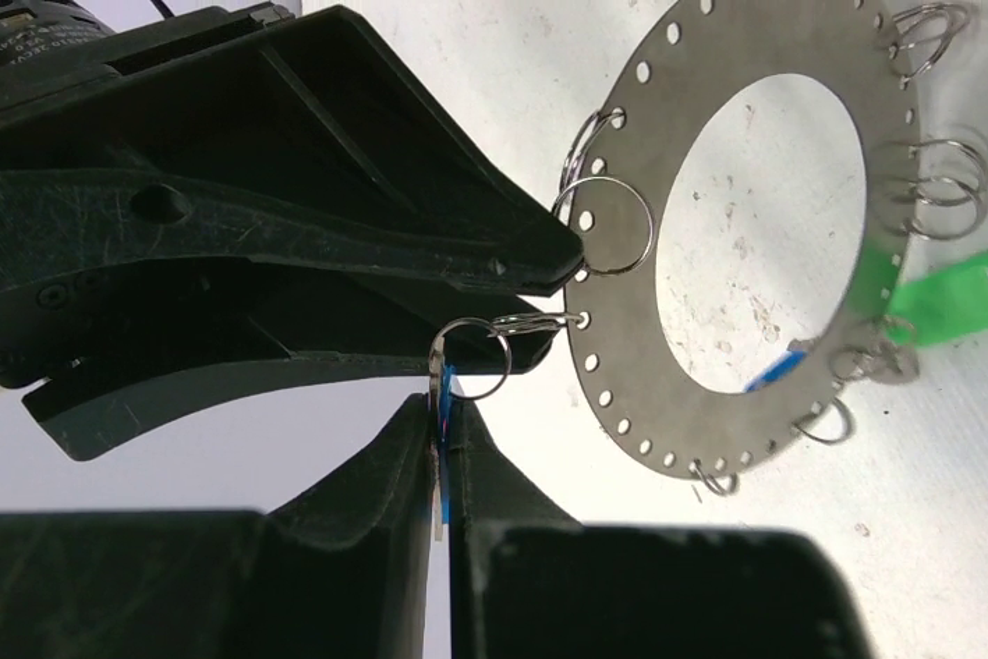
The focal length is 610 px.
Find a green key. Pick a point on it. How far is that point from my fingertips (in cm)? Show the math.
Where the fingertips would meet: pixel (443, 410), depth ≈ 14.9 cm
Green key: pixel (958, 296), depth ≈ 19.3 cm
Ahead = object depth − fingertip depth = 19.3 − 14.9 = 4.4 cm
Right of the fingertips ≈ 16.5 cm
Down from the fingertips ≈ -3.2 cm
Distance = √(ahead² + right² + down²) = √(4.4² + 16.5² + (-3.2)²) = 17.4 cm
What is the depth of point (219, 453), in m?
0.68
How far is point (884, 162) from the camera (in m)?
0.19
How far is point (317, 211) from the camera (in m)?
0.12
